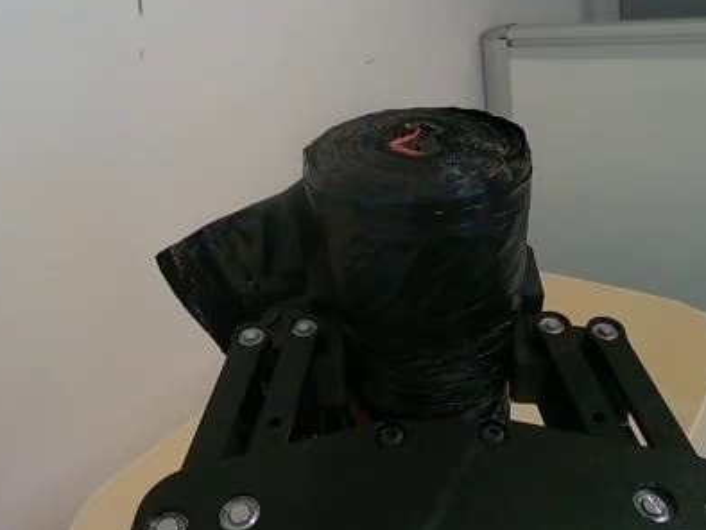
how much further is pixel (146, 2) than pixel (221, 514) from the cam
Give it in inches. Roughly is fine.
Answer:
The depth of pixel (146, 2) minus the depth of pixel (221, 514) comes out to 12 inches.
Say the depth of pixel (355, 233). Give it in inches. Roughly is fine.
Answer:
Pixel (355, 233) appears at a camera distance of 6 inches.
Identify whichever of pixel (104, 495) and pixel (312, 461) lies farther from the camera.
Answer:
Comparing pixel (312, 461) and pixel (104, 495), the more distant object is pixel (104, 495).
